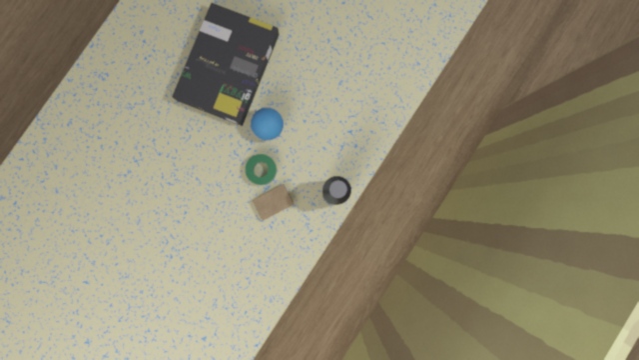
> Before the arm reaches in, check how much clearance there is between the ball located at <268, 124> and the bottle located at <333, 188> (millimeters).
134
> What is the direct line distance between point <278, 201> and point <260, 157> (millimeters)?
97
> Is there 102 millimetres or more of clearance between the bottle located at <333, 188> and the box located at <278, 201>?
nope
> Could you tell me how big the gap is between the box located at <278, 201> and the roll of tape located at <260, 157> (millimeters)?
16
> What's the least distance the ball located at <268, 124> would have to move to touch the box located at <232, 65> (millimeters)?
20
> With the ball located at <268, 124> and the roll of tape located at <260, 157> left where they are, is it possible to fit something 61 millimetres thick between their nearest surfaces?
nope
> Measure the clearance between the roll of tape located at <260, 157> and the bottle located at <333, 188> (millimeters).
101
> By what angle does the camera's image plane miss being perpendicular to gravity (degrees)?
4
